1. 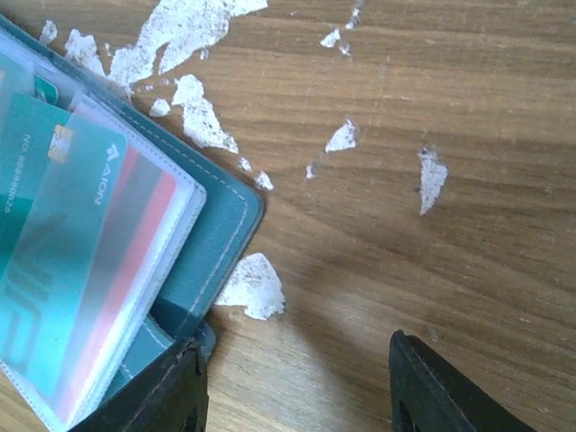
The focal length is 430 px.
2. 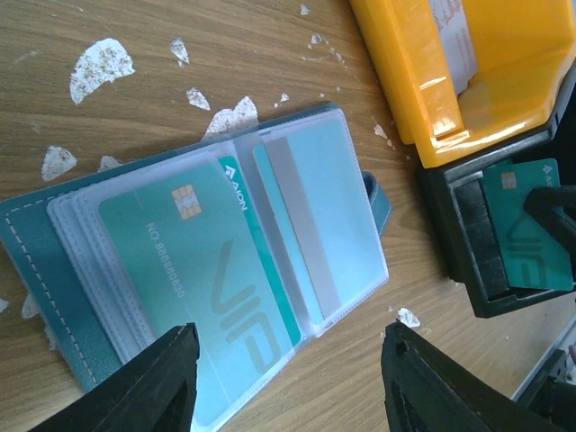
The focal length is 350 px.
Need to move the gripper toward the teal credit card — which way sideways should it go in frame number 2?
right
